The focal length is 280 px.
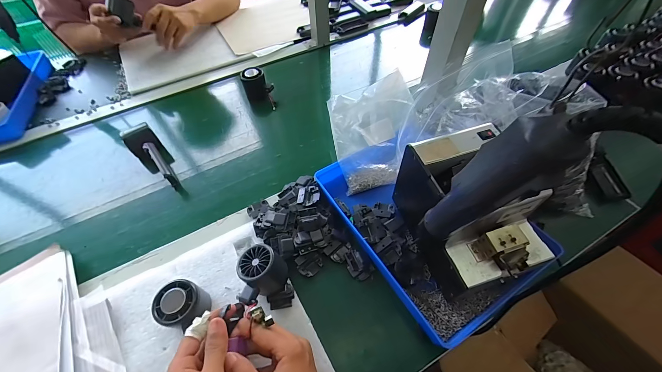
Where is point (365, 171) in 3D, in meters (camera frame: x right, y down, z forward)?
(0.061, -0.026, 0.491)

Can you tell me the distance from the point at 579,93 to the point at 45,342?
31.29 inches

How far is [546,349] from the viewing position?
902 millimetres

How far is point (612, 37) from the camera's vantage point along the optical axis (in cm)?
64.6

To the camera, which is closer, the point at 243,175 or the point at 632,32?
the point at 243,175

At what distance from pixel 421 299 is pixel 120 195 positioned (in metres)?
0.56

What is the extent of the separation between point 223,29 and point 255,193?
0.63 m

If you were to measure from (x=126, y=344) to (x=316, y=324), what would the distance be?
0.830 ft

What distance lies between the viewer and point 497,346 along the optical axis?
72.7 centimetres

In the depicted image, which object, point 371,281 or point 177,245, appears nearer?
point 371,281

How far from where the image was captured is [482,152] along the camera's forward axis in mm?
193

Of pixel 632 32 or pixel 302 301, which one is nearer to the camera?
pixel 302 301

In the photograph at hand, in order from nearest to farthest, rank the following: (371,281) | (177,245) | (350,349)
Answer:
1. (350,349)
2. (371,281)
3. (177,245)

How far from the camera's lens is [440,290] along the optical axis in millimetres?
392

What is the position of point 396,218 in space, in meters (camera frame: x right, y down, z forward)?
(0.107, 0.053, 0.455)

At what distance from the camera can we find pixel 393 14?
87.7cm

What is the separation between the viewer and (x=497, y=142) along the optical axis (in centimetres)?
17.7

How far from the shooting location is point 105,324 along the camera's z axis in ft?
1.25

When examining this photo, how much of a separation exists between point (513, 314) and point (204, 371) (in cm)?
99.4

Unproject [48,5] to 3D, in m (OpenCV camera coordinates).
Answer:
(-0.761, -0.486, 0.751)

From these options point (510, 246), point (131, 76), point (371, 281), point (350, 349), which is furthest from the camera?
point (131, 76)

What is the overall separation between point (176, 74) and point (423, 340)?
31.67 inches

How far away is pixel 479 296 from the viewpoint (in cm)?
38.6
